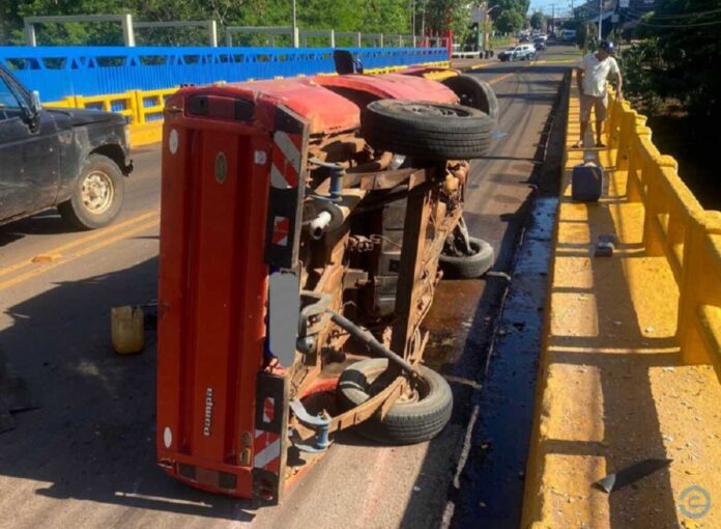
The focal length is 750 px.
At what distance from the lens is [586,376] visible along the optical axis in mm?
4301

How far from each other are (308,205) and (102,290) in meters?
3.81

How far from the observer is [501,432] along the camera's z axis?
4.62 m

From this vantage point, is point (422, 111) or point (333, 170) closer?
point (333, 170)

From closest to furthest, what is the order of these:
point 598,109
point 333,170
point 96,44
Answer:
point 333,170 < point 598,109 < point 96,44

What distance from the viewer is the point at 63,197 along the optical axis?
839 centimetres

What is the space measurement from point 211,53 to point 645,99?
2068cm

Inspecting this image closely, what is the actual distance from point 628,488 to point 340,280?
1897mm

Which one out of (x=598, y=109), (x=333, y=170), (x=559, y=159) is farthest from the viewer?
(x=559, y=159)

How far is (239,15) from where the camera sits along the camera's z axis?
41.8 meters

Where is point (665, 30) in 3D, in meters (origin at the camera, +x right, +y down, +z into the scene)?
(12.85, -9.84, 31.64)

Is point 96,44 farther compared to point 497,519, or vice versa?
point 96,44

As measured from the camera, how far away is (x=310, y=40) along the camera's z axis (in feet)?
151

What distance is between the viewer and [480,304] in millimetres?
6793

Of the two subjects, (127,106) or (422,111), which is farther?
(127,106)

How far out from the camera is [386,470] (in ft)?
13.3

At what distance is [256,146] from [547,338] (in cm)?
261

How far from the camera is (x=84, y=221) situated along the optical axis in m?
8.85

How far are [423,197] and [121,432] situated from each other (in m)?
2.23

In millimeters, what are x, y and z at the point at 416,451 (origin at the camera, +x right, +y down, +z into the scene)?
(319, 1056, 4242)

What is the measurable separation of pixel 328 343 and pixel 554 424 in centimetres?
136

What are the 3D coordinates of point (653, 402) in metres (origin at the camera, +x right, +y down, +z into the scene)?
(1.53, 0.72, 3.92)

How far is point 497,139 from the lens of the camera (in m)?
18.2
